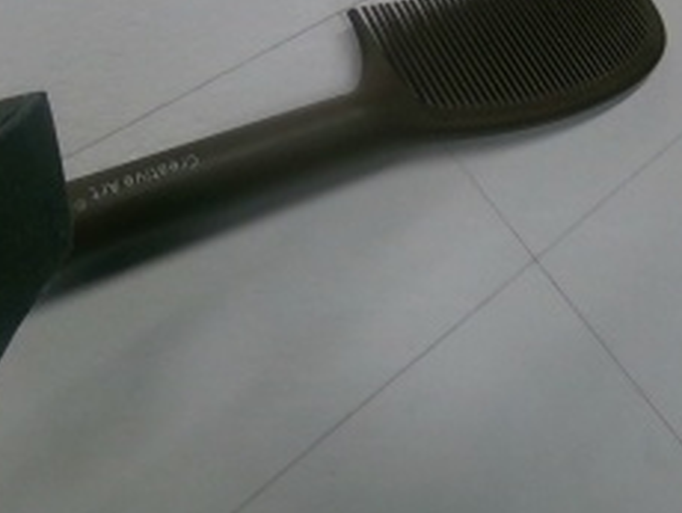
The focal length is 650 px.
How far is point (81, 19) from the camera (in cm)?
17.8
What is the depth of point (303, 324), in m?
0.160
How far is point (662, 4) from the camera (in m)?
0.223
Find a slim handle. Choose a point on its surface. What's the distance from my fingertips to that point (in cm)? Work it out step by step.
Where the fingertips would meet: at (375, 147), depth ≈ 10.8 cm
Slim handle: at (173, 185), depth ≈ 14.9 cm
Ahead = object depth - fingertip depth = 14.9 - 10.8 = 4.1 cm
Right of the fingertips ≈ -4.5 cm
Down from the fingertips ≈ 0.7 cm
Total distance = sqrt(ahead^2 + right^2 + down^2) = sqrt(4.1^2 + (-4.5)^2 + 0.7^2) = 6.1 cm
